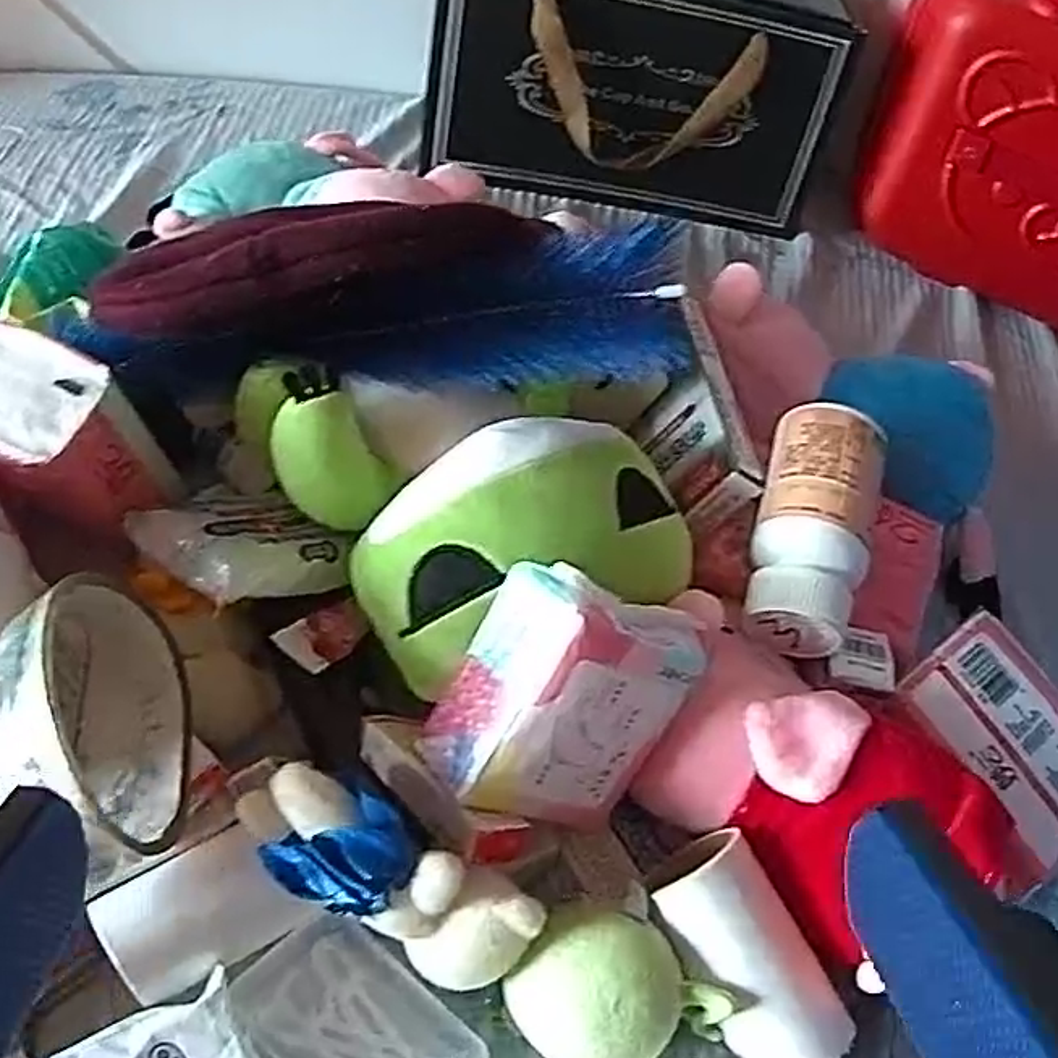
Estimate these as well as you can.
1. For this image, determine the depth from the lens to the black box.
roughly 56.0 centimetres
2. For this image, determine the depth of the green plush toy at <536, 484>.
roughly 36.8 centimetres
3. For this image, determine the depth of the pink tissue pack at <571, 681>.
roughly 31.8 centimetres
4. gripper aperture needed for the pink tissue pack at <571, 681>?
roughly 7.4 centimetres
